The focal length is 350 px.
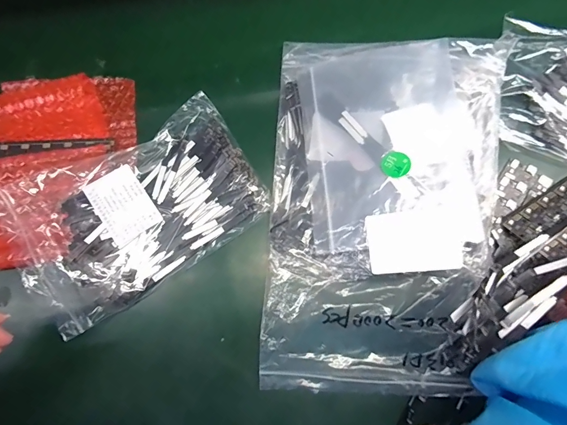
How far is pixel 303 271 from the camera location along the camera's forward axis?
1.102ft

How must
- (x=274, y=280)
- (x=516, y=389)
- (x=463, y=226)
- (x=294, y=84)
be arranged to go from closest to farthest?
1. (x=516, y=389)
2. (x=463, y=226)
3. (x=274, y=280)
4. (x=294, y=84)

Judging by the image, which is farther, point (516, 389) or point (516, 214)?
point (516, 214)

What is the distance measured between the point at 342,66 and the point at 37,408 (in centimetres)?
45.1

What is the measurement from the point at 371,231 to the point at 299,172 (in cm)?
9.3

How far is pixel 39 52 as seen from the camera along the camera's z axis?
1.851 feet

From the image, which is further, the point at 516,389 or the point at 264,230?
the point at 264,230

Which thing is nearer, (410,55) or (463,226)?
(463,226)

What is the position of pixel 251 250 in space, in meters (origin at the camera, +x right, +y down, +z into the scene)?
(-0.033, 0.039, 0.350)

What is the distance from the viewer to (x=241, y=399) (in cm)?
33.3

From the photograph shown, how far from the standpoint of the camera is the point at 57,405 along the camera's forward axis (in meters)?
0.317

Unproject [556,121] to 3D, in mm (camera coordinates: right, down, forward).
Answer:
(283, -95, 391)

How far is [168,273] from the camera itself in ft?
1.110

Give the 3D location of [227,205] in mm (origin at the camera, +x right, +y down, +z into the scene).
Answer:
(-57, -7, 349)

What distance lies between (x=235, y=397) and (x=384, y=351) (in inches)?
5.86

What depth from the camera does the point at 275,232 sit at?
1.143 ft

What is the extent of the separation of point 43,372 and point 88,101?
0.272 meters

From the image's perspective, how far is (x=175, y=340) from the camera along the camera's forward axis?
1.131 ft

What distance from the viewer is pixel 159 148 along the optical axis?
35.8 centimetres

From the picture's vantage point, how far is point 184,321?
34.5cm

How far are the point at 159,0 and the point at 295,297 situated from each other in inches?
19.38

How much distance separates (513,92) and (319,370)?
0.344 m

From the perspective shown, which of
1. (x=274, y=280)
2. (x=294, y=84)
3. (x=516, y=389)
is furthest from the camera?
(x=294, y=84)
